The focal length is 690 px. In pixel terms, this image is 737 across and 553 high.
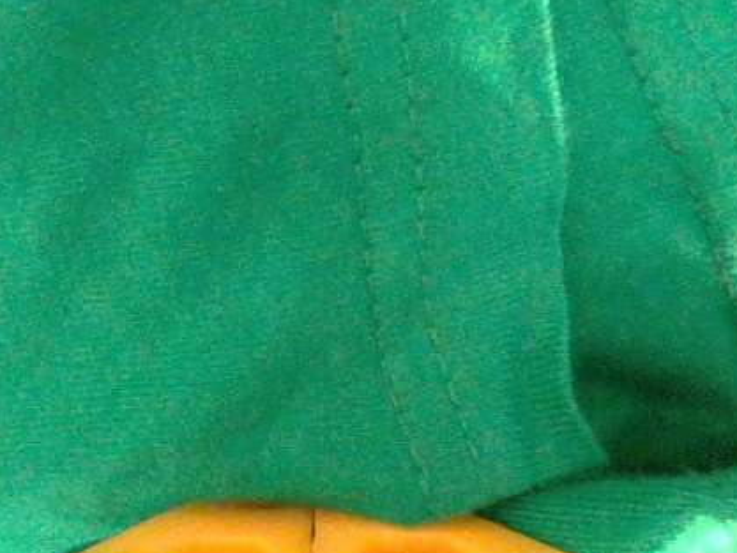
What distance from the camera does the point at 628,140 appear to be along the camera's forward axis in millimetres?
70

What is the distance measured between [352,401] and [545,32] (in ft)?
0.14

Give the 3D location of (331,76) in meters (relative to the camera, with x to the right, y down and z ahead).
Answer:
(-0.003, -0.019, 0.063)

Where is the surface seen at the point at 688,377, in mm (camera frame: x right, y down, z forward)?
(34, 11, 78)

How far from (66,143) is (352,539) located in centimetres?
4.8

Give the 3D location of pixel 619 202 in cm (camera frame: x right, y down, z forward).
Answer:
(2.5, -0.8, 7.2)

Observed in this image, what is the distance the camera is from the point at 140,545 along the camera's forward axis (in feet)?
0.23

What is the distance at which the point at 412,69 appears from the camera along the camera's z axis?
0.06m

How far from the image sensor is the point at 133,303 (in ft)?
0.23

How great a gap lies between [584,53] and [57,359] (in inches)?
2.42

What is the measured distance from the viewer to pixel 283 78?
0.06 m

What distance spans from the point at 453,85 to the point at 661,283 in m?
0.03

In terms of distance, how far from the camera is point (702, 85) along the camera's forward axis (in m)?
0.07

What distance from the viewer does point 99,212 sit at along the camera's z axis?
0.07 meters

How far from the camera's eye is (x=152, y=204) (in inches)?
2.62

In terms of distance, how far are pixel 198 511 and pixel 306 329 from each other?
0.079 ft

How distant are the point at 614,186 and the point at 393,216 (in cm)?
2.3

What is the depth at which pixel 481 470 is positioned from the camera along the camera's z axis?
74 mm
